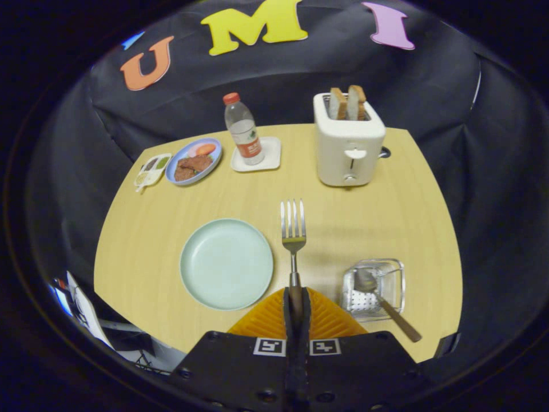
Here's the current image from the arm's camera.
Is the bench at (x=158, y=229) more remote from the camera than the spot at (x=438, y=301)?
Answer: yes
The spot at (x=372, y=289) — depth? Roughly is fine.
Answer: 24 centimetres
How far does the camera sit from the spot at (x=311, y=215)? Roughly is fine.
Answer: 38 centimetres
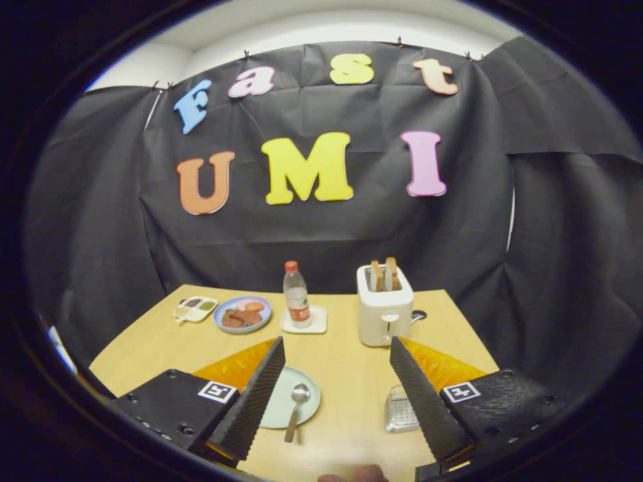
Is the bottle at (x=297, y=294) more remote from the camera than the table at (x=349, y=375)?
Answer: yes
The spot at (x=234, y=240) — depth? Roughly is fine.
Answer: 89 centimetres
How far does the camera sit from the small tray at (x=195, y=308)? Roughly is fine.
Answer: 64 centimetres
